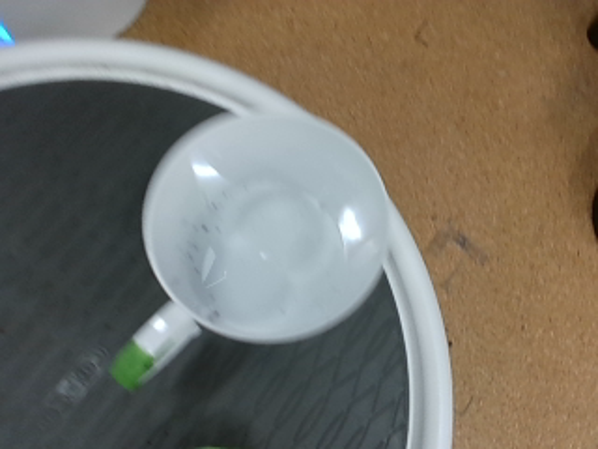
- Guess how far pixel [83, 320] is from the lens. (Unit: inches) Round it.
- Close to 9 in.
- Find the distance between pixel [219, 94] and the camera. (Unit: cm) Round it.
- I'd say 26 cm.
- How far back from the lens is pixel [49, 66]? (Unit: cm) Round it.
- Estimated at 25 cm.
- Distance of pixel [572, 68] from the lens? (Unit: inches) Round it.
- Close to 20 in.
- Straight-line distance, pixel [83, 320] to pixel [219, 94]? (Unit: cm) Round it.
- Around 11 cm, point to point.
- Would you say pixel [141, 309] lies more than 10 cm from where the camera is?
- yep
